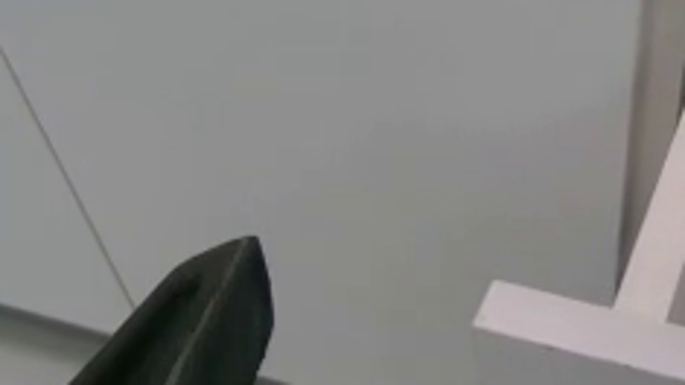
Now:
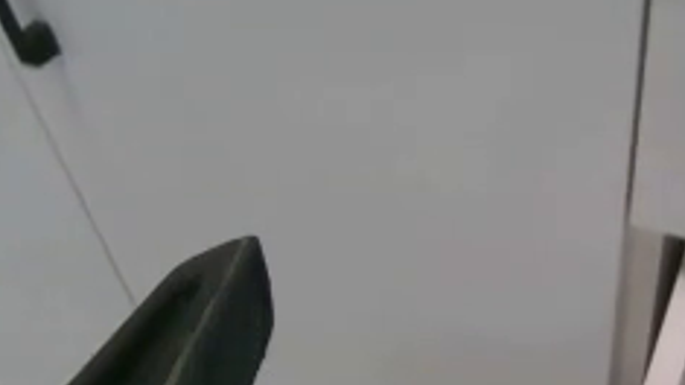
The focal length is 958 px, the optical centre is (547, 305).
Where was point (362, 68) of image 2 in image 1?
out of view
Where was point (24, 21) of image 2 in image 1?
out of view
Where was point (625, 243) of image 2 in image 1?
out of view
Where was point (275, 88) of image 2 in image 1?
out of view
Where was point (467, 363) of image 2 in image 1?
[447, 171]
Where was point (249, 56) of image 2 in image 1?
out of view
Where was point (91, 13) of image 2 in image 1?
out of view
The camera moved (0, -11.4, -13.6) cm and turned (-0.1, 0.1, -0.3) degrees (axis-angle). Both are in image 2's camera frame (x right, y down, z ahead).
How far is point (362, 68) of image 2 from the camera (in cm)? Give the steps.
Same point in image 1: out of view, so can't triangulate
Depth by eye ≈ 48.5 cm
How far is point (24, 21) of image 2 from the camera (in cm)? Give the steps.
Same point in image 1: out of view, so can't triangulate
Depth by eye ≈ 53.0 cm
